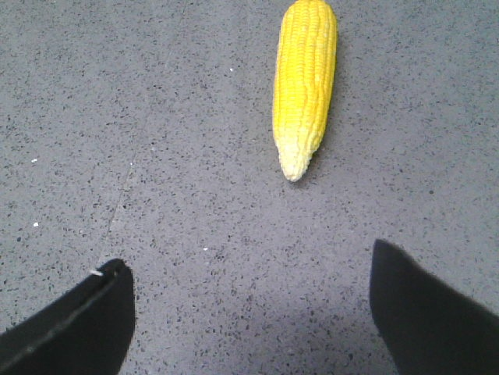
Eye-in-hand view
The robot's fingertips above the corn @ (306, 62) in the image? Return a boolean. False.
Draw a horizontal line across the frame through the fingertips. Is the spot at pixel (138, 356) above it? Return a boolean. False.
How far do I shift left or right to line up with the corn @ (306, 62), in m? 0.043 m to the right, more or less.
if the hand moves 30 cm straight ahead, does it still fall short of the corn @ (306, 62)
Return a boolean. false
